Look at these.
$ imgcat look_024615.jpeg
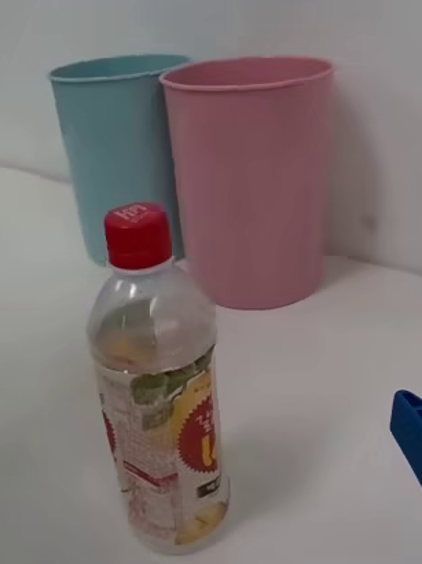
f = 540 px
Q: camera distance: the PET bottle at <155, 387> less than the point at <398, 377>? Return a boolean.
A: true
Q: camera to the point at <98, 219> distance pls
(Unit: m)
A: I'd say 0.614 meters.
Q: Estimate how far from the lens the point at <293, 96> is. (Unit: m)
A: Its depth is about 0.445 meters.
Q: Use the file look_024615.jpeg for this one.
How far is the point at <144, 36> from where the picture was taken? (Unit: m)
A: Depth: 0.673 meters.
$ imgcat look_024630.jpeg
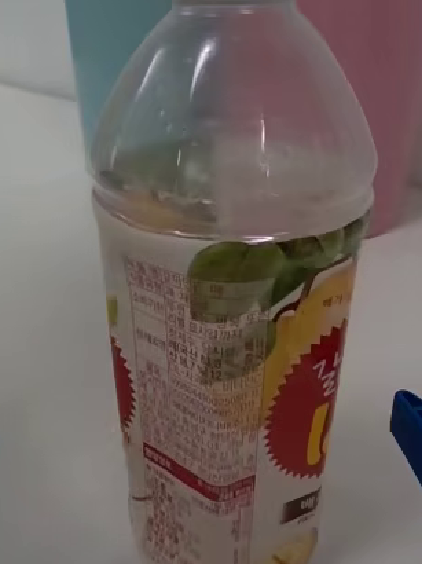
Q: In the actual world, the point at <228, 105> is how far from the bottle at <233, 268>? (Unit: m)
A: Somewhere around 0.032 meters.
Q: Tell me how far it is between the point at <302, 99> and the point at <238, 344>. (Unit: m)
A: Roughly 0.053 meters in a straight line.
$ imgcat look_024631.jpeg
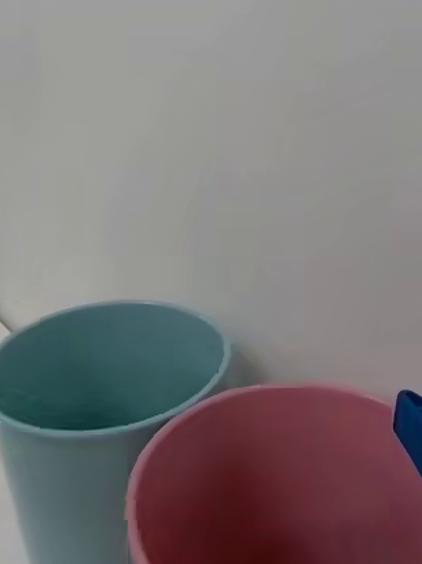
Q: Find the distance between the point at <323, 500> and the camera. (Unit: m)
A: Close to 0.331 meters.
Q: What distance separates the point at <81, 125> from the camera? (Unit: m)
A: 0.497 meters from the camera.
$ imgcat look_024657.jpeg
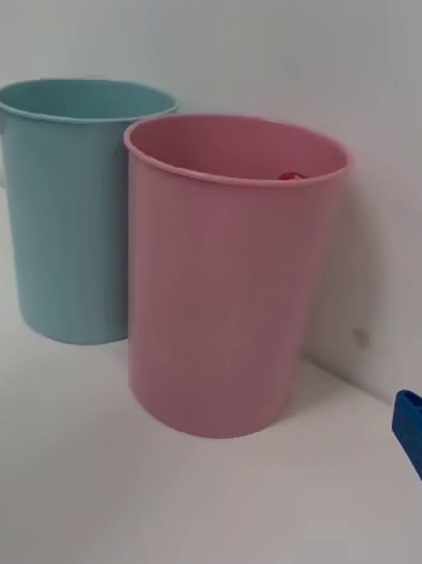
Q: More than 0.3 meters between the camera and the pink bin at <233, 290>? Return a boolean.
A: true
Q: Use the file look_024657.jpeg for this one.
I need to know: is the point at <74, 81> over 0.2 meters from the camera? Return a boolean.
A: true
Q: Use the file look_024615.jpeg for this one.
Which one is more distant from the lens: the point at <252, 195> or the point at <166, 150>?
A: The point at <166, 150>, I'd say.
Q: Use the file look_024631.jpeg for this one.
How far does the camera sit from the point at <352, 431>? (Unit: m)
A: I'd say 0.310 meters.
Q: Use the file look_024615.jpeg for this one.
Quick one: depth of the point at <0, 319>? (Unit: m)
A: 0.559 meters from the camera.
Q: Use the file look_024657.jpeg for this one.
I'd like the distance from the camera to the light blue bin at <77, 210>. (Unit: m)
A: It's roughly 0.445 meters from the lens.
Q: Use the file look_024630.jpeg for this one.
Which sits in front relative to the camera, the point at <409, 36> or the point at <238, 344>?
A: It looks like the point at <238, 344> is nearer.
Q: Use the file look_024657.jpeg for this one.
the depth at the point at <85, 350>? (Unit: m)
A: The camera is 0.517 meters from the point at <85, 350>.
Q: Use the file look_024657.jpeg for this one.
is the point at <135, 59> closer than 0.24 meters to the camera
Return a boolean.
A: false
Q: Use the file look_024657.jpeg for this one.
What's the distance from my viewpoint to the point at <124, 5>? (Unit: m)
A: Its depth is about 0.536 meters.
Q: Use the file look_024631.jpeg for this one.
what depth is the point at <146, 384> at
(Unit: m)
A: 0.436 meters.
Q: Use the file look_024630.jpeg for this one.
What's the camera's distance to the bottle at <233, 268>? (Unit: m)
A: That's 0.110 meters.
